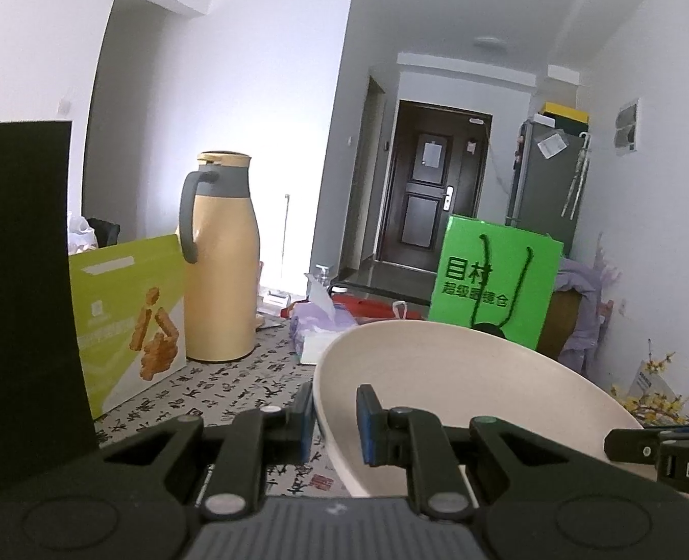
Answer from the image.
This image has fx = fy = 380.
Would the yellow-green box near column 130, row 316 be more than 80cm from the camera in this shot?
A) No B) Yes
A
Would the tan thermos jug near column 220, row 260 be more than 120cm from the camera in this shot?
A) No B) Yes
A
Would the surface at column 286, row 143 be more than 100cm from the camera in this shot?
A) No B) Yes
B
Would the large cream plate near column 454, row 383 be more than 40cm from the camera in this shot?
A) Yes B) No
B
